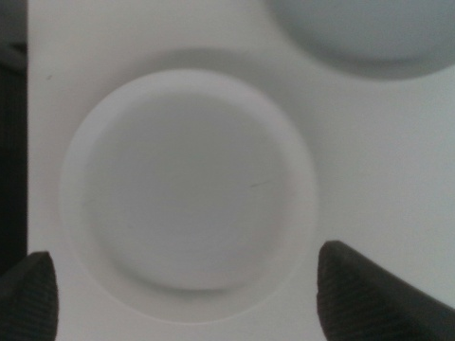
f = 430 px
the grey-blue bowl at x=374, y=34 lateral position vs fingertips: Right: 14.5 centimeters
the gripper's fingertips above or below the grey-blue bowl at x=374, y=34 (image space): Below
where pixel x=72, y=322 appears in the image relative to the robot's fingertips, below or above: Below
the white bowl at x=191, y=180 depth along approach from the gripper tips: 20.7 centimeters
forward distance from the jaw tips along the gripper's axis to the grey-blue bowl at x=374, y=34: 23.7 centimeters
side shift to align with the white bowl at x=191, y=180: Right: 0.8 centimeters
